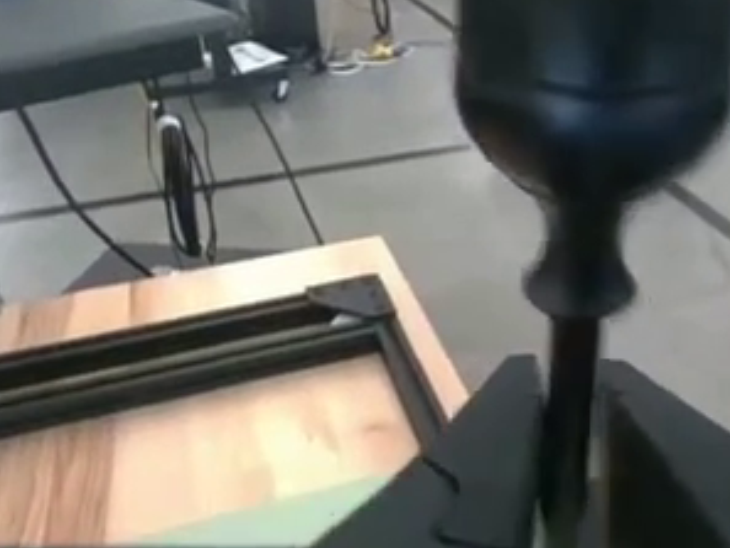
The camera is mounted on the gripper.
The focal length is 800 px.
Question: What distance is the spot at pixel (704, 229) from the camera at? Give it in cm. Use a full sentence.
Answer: The spot at pixel (704, 229) has a depth from the camera of 232.1 centimeters.

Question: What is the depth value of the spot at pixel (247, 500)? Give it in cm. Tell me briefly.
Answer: The spot at pixel (247, 500) sits 49.9 centimeters from the camera.

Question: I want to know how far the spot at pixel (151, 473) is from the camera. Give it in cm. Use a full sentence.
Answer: The distance from the camera to the spot at pixel (151, 473) is 52.8 centimeters.

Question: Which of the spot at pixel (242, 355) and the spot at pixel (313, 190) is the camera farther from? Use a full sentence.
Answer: Seen from the camera, of the spot at pixel (242, 355) and the spot at pixel (313, 190) the further one is the spot at pixel (313, 190).

